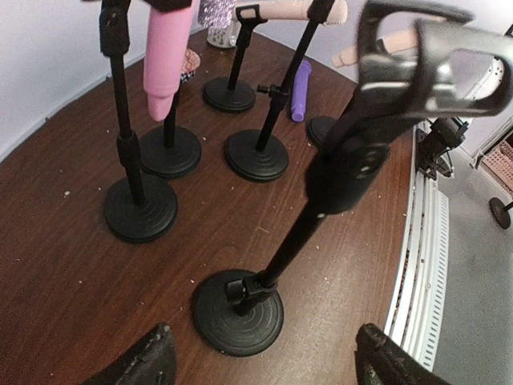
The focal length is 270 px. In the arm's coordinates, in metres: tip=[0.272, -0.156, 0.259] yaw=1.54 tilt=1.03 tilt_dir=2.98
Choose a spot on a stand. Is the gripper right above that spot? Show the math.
Stand: at (139, 208)
Spot straight below the gripper: (223, 354)
Offset right in the picture ≈ -0.130 m
Offset up in the picture ≈ 0.174 m
Picture right, in the arm's axes = (cos(yaw), sin(yaw)) = (cos(1.54), sin(1.54)) = (0.031, 1.000)
Picture up, in the arm's axes = (-sin(yaw), cos(yaw)) = (-1.000, 0.031)
Move = offset right · picture right + offset up · picture up = -0.130 · (0.031, 1.000) + 0.174 · (-1.000, 0.031) = (-0.178, -0.125) m
Target = tip + move = (0.272, -0.156) + (-0.178, -0.125) = (0.094, -0.281) m
Length of the move = √((-0.178)² + (-0.125)²) = 0.218 m
Lined up (within 0.02 m)? 0.218 ≥ 0.02, so no
